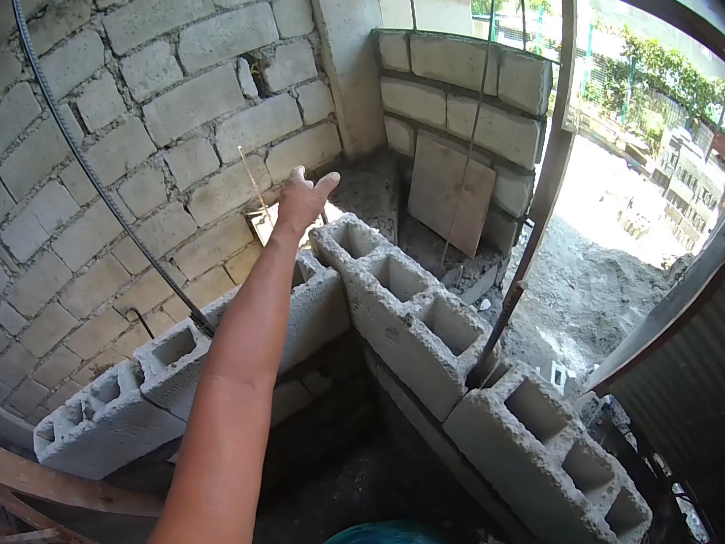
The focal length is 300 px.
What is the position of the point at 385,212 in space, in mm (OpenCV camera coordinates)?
(97, -243, 1220)

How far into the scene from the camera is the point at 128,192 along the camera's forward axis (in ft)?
3.023

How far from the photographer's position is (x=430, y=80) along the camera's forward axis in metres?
1.024

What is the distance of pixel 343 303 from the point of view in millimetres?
565

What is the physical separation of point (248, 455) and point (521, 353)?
156.9cm

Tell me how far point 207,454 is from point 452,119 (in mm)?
1269

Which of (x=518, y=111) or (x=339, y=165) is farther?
(x=339, y=165)

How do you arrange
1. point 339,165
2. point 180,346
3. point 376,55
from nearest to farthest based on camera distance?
point 180,346 < point 376,55 < point 339,165

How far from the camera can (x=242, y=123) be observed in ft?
3.576

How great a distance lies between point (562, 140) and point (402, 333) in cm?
92.9

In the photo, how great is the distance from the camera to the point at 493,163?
1.053 metres

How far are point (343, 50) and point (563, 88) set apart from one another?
0.904m

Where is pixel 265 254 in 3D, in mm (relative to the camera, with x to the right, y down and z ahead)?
(-125, -23, 379)

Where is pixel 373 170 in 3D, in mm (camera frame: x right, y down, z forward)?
(61, -507, 1463)

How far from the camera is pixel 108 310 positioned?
3.533ft

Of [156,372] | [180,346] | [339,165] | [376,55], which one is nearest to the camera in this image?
[156,372]

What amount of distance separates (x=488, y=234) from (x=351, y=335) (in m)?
0.961

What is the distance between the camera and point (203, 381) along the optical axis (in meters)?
0.255

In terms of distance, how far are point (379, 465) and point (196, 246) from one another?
4.362ft

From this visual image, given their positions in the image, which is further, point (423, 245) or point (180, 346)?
point (423, 245)

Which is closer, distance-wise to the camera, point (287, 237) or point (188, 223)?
point (287, 237)

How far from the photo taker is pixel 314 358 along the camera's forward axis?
615mm

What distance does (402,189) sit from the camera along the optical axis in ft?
4.858
